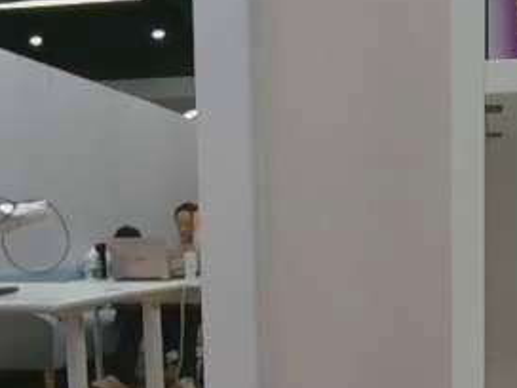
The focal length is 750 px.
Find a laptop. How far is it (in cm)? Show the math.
Position in the image: (137, 257)
Endpoints: (109, 260), (166, 257)
Size in pixels = √((166 − 109)² + (260 − 257)²) = 57 px
Physical size ≈ 33.8 cm
Distance = focal length × physical size ÷ size in pixels = 750 × 33.8 ÷ 57 = 444.7 cm
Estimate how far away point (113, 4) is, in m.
6.388
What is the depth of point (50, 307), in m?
2.864
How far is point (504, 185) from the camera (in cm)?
63.5
